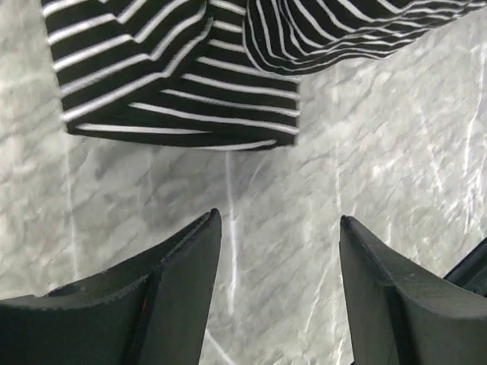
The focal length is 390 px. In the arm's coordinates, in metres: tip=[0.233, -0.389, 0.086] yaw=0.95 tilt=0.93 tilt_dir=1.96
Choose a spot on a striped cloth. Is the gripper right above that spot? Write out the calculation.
Striped cloth: at (184, 38)
Where the gripper would land: (209, 194)
Offset right in the picture: about -0.014 m
Offset up in the picture: about 0.078 m
Picture right, in the arm's axes = (cos(yaw), sin(yaw)) = (cos(0.95), sin(0.95)) = (0.582, 0.813)
Picture up, in the arm's axes = (-sin(yaw), cos(yaw)) = (-0.813, 0.582)
Move = offset right * picture right + offset up * picture up = -0.014 * (0.582, 0.813) + 0.078 * (-0.813, 0.582) = (-0.072, 0.034) m
New position = tip + move = (0.233, -0.389) + (-0.072, 0.034) = (0.161, -0.355) m
Length of the move = sqrt((-0.072)^2 + 0.034^2) = 0.080 m
Lined up (within 0.02 m)? 0.080 >= 0.02, so no
